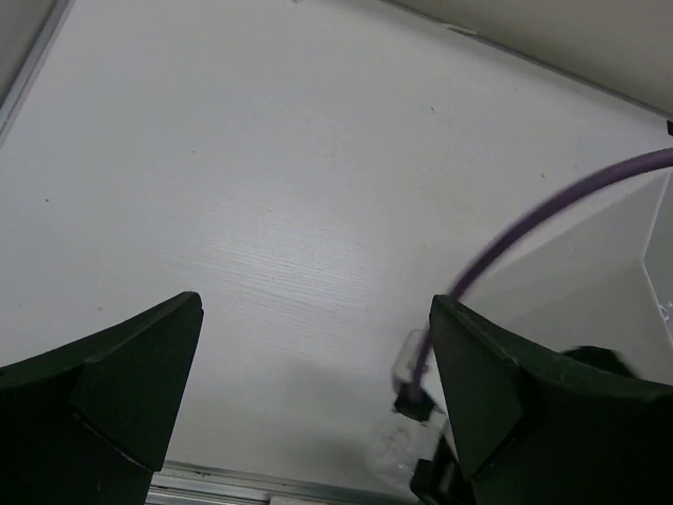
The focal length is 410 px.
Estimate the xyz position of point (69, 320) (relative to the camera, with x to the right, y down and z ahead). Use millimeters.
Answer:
(-269, 66, 425)

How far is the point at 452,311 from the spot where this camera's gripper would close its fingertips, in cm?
5.0

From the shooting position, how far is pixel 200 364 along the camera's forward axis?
0.45 m

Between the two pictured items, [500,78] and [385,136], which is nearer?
[385,136]

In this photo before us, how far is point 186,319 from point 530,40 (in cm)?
78.5

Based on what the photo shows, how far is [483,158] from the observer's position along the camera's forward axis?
2.040 feet

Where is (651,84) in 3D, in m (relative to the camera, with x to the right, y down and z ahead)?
(0.581, -0.309, 0.735)

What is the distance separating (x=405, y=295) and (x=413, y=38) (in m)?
0.41

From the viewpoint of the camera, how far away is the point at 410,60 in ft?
2.08

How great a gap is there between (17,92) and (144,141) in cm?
14.9

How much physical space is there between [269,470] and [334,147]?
401 mm

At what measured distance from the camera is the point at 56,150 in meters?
0.46

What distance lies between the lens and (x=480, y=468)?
100 mm

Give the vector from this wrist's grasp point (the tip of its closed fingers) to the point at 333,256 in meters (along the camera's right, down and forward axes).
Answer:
(0.012, -0.017, 0.370)

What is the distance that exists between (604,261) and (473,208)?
300 mm

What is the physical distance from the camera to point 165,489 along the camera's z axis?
0.41 m

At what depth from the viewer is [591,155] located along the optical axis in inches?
26.97

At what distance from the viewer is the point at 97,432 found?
0.280 ft

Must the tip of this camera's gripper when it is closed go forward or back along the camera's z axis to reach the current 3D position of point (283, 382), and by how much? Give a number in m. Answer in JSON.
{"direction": "forward", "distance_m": 0.315}

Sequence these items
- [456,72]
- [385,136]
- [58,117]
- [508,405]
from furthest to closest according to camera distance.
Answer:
[456,72]
[385,136]
[58,117]
[508,405]

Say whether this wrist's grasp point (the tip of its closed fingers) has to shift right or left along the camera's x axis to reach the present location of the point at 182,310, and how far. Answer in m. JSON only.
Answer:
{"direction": "left", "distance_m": 0.042}

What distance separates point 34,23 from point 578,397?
665mm

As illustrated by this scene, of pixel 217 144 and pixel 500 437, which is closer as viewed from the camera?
pixel 500 437

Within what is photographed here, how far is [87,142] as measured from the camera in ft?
1.56

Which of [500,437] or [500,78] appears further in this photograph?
[500,78]

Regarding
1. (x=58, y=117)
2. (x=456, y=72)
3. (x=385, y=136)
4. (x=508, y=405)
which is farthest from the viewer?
(x=456, y=72)

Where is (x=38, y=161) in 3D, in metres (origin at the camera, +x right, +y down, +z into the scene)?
(-0.325, -0.106, 0.457)
